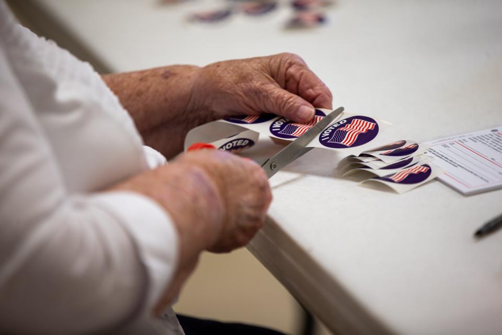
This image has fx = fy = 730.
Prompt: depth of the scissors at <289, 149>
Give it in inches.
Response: 23.2 inches

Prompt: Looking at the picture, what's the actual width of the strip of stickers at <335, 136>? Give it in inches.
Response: 1.9 inches

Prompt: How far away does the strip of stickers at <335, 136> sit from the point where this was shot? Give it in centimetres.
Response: 60.0 centimetres

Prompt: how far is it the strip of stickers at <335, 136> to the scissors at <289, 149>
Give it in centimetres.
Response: 4.1 centimetres

